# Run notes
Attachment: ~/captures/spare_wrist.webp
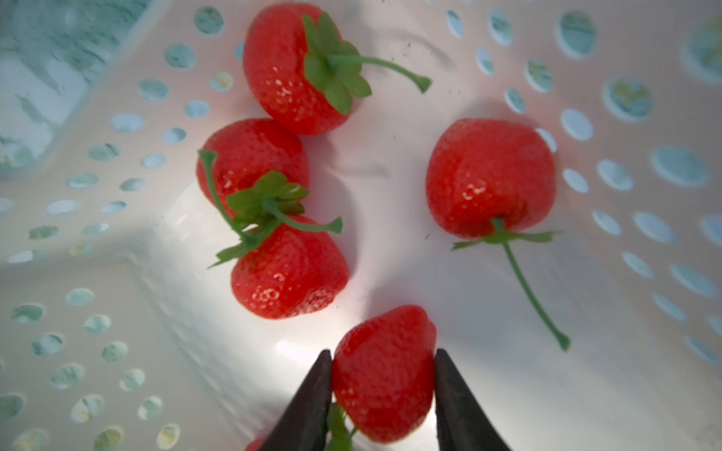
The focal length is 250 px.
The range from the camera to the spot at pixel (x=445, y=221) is 3.2 inches.
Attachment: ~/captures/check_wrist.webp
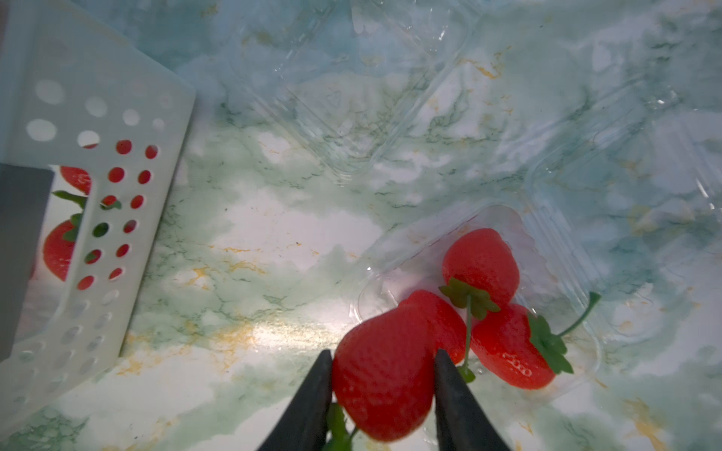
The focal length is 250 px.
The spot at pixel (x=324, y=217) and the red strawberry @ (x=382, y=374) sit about 4.1 inches from each other.
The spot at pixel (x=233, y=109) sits 6.6 inches from the camera.
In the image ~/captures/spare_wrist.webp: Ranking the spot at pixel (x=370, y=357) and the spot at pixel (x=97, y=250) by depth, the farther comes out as the spot at pixel (x=97, y=250).
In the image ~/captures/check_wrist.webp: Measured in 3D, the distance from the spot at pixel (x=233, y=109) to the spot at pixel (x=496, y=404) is 9.7 inches.
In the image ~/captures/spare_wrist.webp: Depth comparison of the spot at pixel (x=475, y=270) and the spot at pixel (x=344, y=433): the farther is the spot at pixel (x=475, y=270).
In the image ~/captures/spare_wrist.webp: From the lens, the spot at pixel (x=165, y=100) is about 3.7 inches away.
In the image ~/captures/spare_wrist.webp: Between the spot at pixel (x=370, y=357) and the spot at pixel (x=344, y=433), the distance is 1.0 inches.
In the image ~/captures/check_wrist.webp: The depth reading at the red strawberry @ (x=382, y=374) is 3.0 inches.
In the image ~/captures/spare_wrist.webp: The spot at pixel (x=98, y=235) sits 5.0 inches from the camera.
